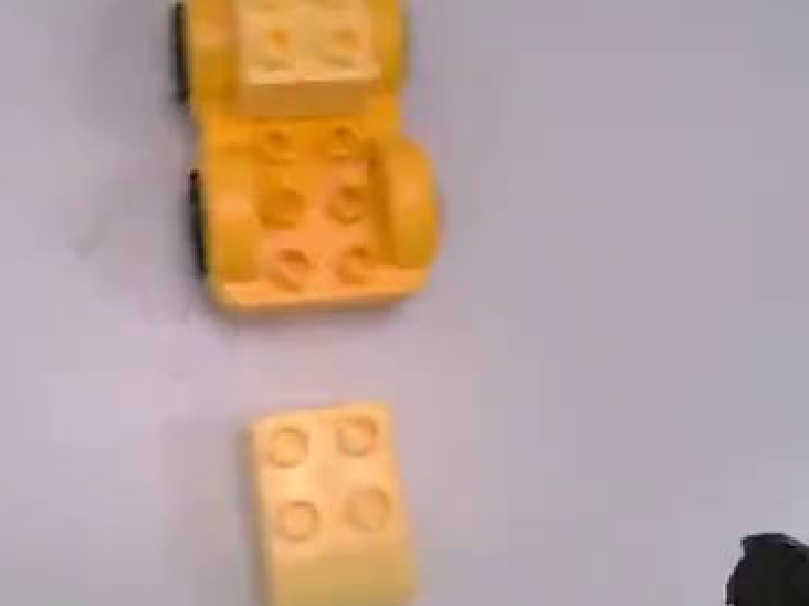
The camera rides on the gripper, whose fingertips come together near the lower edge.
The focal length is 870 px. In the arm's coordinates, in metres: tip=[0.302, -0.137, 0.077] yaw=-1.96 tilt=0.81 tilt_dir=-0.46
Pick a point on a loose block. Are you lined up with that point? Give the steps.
Loose block: pixel (332, 520)
Spot straight below the gripper: (286, 587)
Offset right in the picture ≈ 0.010 m
Offset up in the picture ≈ 0.014 m
Picture right, in the arm's axes = (cos(yaw), sin(yaw)) = (cos(-1.96), sin(-1.96)) = (-0.379, -0.925)
Picture up, in the arm's axes = (-sin(yaw), cos(yaw)) = (0.925, -0.379)
Move = offset right × picture right + offset up × picture up = 0.010 × (-0.379, -0.925) + 0.014 × (0.925, -0.379) = (0.009, -0.015) m
Target = tip + move = (0.302, -0.137) + (0.009, -0.015) = (0.311, -0.152) m
Length of the move = √(0.009² + (-0.015)²) = 0.017 m
Lined up (within 0.02 m)? 0.017 < 0.02, so yes
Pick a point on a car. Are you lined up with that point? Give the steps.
Car: pixel (312, 211)
Spot straight below the gripper: (286, 587)
Offset right in the picture ≈ 0.006 m
Offset up in the picture ≈ 0.087 m
Picture right, in the arm's axes = (cos(yaw), sin(yaw)) = (cos(-1.96), sin(-1.96)) = (-0.379, -0.925)
Picture up, in the arm's axes = (-sin(yaw), cos(yaw)) = (0.925, -0.379)
Move = offset right × picture right + offset up × picture up = 0.006 × (-0.379, -0.925) + 0.087 × (0.925, -0.379) = (0.078, -0.039) m
Target = tip + move = (0.302, -0.137) + (0.078, -0.039) = (0.380, -0.176) m
Length of the move = √(0.078² + (-0.039)²) = 0.087 m
Lined up (within 0.02 m)? 0.087 ≥ 0.02, so no
